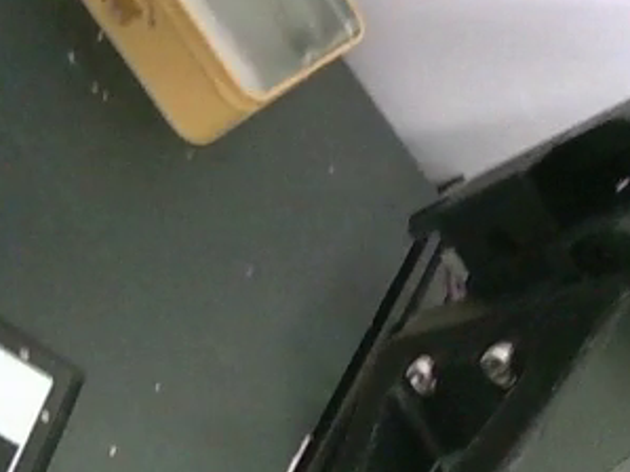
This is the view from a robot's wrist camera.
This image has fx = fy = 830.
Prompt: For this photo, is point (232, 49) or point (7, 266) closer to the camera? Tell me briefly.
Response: I'd say point (7, 266).

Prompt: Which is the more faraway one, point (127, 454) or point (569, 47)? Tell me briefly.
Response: I'd go with point (569, 47).

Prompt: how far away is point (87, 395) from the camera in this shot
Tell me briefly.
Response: I'd say 39 cm.

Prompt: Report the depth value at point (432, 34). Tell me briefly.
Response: Its depth is about 71 cm.

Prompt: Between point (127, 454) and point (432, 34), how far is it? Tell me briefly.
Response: Roughly 46 cm.

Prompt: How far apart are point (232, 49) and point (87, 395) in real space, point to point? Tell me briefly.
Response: Close to 29 cm.

